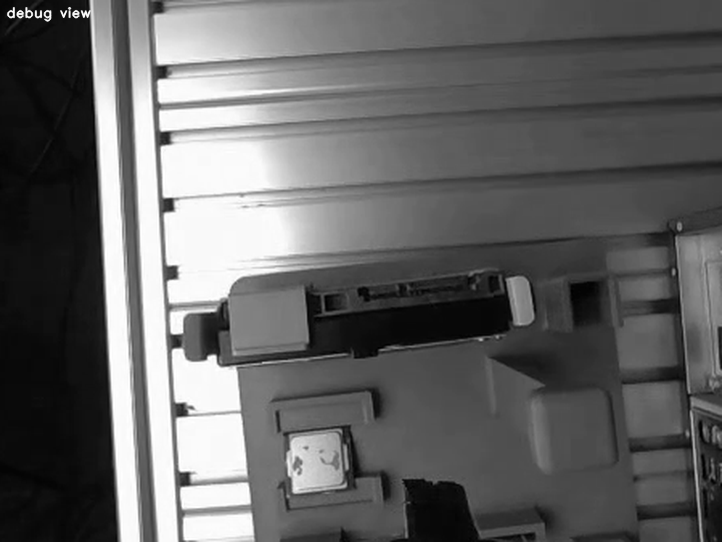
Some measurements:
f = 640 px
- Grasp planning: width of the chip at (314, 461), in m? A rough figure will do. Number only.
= 0.03
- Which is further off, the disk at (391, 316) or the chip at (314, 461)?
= chip
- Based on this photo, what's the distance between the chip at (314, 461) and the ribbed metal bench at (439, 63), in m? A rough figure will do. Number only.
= 0.24
